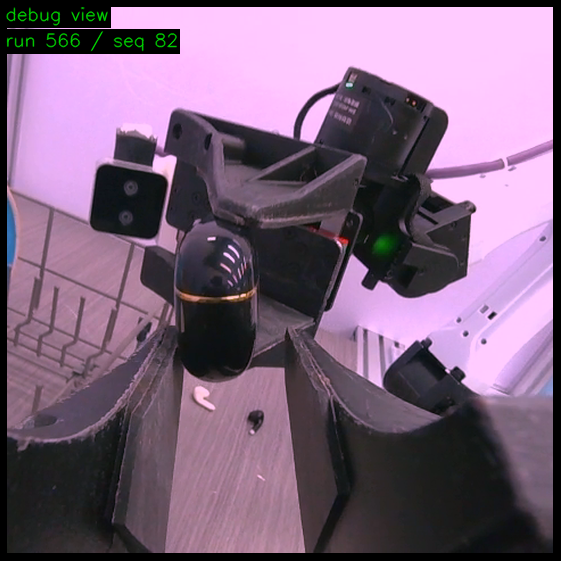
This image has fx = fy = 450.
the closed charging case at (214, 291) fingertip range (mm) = 38
